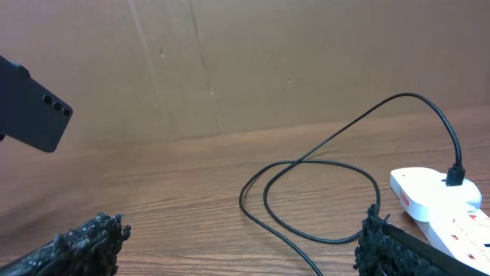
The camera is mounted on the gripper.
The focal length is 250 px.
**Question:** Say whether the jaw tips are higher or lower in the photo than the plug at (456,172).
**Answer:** In the photo, the jaw tips appear lower than the plug at (456,172).

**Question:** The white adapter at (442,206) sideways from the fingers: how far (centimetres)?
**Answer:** 21.4 cm right, more or less.

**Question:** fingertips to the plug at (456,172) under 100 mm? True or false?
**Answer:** false

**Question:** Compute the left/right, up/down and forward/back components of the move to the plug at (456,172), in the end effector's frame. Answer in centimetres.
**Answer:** Go 22.9 cm right, 7.3 cm down and 15.5 cm forward.

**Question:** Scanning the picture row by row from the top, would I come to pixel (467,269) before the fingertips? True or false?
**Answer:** False.

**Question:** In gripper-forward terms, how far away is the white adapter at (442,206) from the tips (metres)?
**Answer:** I'd say 0.139 m.

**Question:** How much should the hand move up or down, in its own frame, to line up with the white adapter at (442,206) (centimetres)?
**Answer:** The gripper should go 10.6 cm down.

